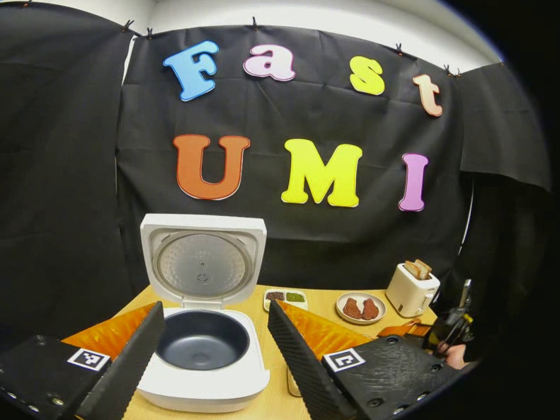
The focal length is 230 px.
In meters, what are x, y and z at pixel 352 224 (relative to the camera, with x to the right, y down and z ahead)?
(0.316, 0.072, 0.944)

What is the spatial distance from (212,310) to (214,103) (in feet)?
2.774

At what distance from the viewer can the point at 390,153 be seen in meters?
0.899

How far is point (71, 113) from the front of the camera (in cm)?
47.3

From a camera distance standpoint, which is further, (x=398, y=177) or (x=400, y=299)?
(x=398, y=177)

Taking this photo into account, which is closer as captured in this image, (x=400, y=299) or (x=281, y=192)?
(x=400, y=299)

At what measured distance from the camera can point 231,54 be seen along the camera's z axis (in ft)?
2.468

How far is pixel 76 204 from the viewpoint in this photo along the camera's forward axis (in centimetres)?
57.9

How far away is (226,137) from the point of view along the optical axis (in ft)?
2.749

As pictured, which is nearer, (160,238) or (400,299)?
(160,238)

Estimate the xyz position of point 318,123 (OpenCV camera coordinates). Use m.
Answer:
(0.173, -0.394, 0.861)

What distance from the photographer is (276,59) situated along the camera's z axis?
0.772 metres

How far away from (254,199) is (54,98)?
90.6cm

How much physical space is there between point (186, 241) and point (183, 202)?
549 millimetres

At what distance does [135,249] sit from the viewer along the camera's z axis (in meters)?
0.862

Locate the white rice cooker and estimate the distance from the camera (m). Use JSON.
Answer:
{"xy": [203, 374], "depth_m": 0.257}

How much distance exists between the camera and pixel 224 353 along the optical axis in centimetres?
39.5

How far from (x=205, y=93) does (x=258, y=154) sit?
0.372 m
